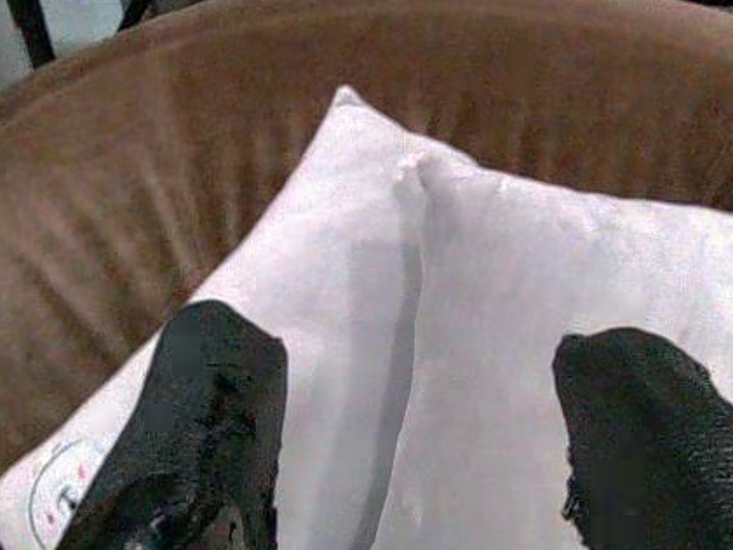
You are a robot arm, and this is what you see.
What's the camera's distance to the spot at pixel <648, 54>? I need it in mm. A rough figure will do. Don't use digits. Five hundred seventeen millimetres
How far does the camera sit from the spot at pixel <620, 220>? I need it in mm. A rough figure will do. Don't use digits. Three hundred sixty-seven millimetres
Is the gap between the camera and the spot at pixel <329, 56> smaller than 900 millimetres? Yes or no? Yes
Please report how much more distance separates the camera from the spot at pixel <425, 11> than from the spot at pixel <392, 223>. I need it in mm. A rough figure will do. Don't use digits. One hundred twenty-one millimetres
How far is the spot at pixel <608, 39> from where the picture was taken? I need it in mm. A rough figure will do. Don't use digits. Five hundred thirty-two millimetres
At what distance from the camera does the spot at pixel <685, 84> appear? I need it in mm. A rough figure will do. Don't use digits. Five hundred two millimetres
